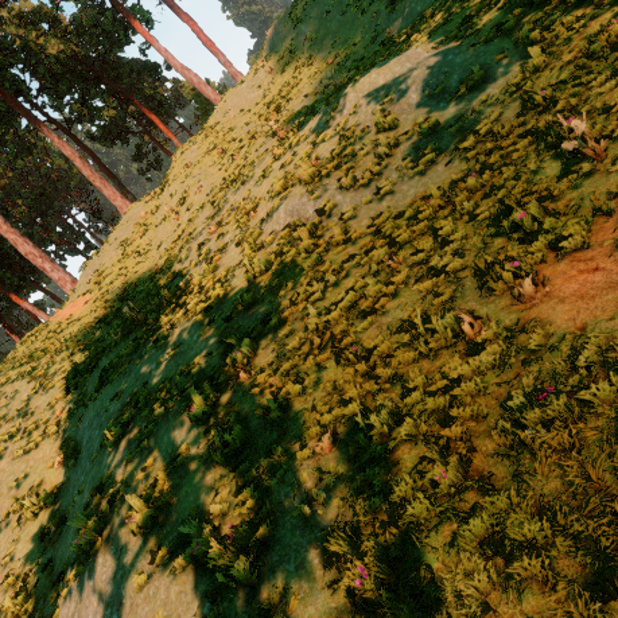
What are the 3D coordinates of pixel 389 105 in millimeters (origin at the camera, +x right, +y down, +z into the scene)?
(2155, -5560, 11857)

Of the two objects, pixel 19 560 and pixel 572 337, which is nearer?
pixel 572 337

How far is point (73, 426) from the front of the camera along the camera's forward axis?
12.1 m

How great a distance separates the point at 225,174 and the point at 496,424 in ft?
60.6

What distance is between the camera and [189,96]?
54.0m

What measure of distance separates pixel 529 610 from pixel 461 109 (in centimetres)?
970

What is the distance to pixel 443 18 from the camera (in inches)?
519

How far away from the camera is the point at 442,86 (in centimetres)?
1075

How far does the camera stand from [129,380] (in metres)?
10.4

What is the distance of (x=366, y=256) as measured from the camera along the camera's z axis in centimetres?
853

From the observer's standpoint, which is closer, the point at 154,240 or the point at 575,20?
the point at 575,20

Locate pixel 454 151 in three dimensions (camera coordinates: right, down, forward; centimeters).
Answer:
(298, -328, 917)

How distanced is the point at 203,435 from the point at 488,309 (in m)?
4.87

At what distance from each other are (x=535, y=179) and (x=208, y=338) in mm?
6930

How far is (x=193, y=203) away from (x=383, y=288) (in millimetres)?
15047

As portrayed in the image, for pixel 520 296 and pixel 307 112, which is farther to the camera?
pixel 307 112

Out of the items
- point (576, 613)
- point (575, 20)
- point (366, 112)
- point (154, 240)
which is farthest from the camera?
point (154, 240)

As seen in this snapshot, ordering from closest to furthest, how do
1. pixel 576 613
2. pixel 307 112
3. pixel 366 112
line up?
pixel 576 613, pixel 366 112, pixel 307 112

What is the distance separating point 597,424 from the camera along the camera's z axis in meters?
3.98

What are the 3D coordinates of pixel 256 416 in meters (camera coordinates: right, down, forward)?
(-0.87, 1.72, 6.90)

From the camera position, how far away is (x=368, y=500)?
4.81 m

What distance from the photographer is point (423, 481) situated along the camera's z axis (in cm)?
459

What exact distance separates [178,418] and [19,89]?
37784 millimetres
